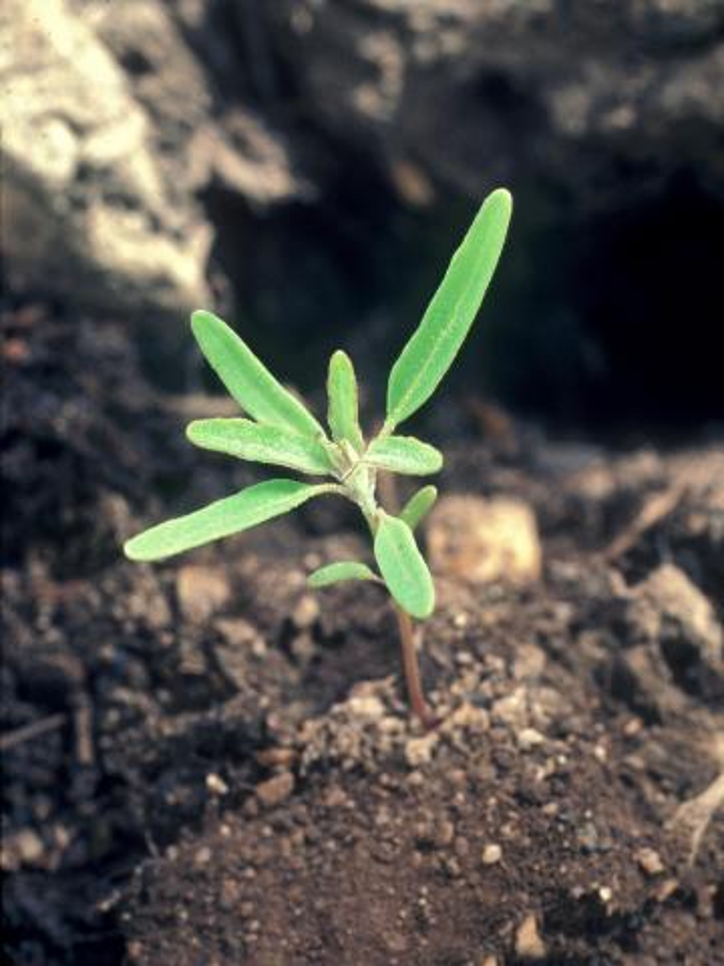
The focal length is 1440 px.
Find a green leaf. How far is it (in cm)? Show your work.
Position in the image: (449, 310)
Opposite edges: (393, 425), (507, 192)
Apparent size = sqrt((507 - 393)^2 + (425 - 192)^2) = 259 px
Real size ≈ 2.8 cm
Distance = focal length * real size / apparent size = 1440 * 2.8 / 259 = 15.6 cm
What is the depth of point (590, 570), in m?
0.194
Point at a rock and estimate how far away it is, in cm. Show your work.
Position in the image: (485, 540)
Opposite edges: (429, 528), (539, 552)
Apparent size = sqrt((539 - 429)^2 + (552 - 528)^2) = 113 px
Real size ≈ 1.6 cm
Distance = focal length * real size / apparent size = 1440 * 1.6 / 113 = 20.4 cm
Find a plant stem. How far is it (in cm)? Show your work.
Position in the image: (413, 669)
Opposite edges: (395, 604), (425, 727)
Apparent size = sqrt((425 - 395)^2 + (727 - 604)^2) = 127 px
Real size ≈ 1.5 cm
Distance = focal length * real size / apparent size = 1440 * 1.5 / 127 = 17.0 cm
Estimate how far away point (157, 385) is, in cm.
22.1
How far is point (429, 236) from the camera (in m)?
0.239
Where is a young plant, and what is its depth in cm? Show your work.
Position in the image: (342, 439)
Opposite edges: (169, 556), (507, 194)
Apparent size = sqrt((507 - 169)^2 + (556 - 194)^2) = 495 px
Real size ≈ 5.3 cm
Distance = focal length * real size / apparent size = 1440 * 5.3 / 495 = 15.4 cm
